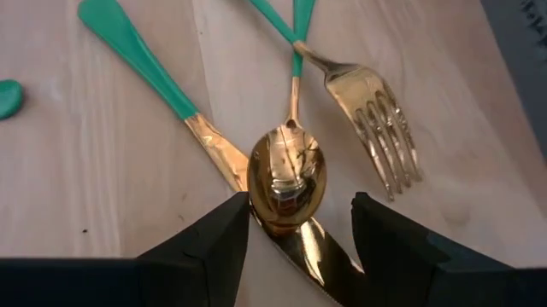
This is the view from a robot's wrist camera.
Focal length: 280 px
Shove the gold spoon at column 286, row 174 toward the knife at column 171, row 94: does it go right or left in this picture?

left

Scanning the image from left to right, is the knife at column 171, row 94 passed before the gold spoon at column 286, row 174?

yes

